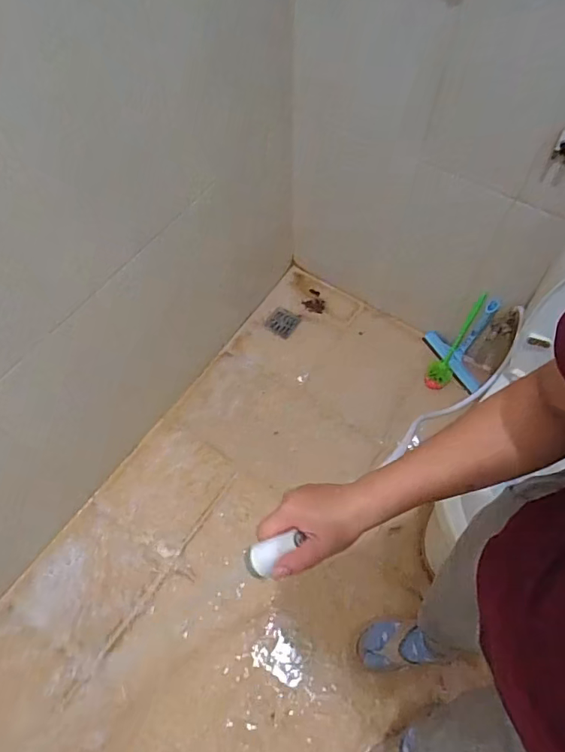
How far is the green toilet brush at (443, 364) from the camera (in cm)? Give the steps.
Edge pixels: (480, 296), (432, 389)
True size across the view ≈ 30.3 cm
Apparent size = √((480 − 432)² + (389 − 296)²) = 105 px
Focal length ≈ 490 px
Distance = focal length × true size / apparent size = 490 × 30.3 / 105 = 141.4 cm
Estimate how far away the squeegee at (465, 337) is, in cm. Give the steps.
Edge pixels: (486, 294), (463, 386)
True size across the view ≈ 27.2 cm
Apparent size = √((486 − 463)² + (386 − 294)²) = 95 px
Distance = focal length × true size / apparent size = 490 × 27.2 / 95 = 140.3 cm
